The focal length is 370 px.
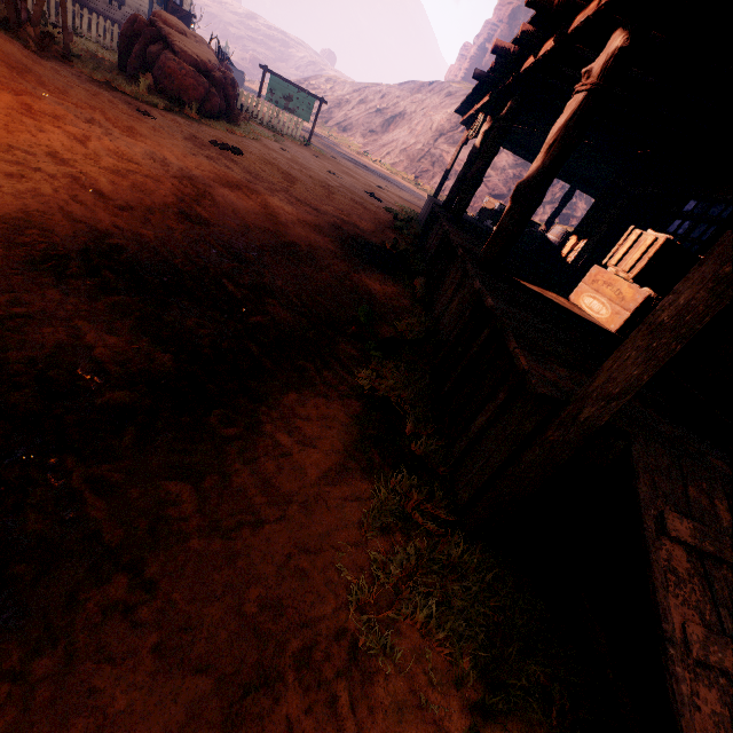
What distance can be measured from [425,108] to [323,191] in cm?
5546

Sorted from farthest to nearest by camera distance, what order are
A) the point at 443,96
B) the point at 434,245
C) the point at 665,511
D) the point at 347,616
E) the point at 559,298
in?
the point at 443,96
the point at 434,245
the point at 559,298
the point at 665,511
the point at 347,616

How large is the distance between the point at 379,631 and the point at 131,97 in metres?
12.1

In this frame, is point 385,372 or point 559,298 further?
point 559,298

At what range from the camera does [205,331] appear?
2678mm

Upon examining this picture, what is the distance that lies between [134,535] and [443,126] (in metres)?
53.7

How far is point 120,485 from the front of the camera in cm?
156

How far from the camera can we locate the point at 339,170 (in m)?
16.8

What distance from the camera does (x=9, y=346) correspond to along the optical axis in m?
1.88

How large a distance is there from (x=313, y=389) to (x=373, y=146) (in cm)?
5218

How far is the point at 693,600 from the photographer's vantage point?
1.49 metres

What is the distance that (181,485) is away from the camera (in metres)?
1.66

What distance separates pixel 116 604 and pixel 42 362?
1.34m

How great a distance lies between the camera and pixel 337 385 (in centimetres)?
285

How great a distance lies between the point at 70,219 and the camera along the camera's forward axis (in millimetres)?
3154

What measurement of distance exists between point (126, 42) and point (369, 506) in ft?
50.5

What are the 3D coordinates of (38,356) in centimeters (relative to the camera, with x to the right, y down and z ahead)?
(-172, -5, 192)

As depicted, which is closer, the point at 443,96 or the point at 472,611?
the point at 472,611

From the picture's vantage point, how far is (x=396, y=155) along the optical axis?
43.5m

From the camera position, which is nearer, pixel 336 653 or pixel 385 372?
pixel 336 653

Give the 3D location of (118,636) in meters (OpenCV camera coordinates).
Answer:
(-0.81, 0.88, 1.19)

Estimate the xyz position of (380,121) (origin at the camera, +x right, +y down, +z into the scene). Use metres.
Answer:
(2.07, -35.40, 53.06)

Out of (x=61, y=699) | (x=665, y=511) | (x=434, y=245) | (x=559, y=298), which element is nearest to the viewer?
(x=61, y=699)
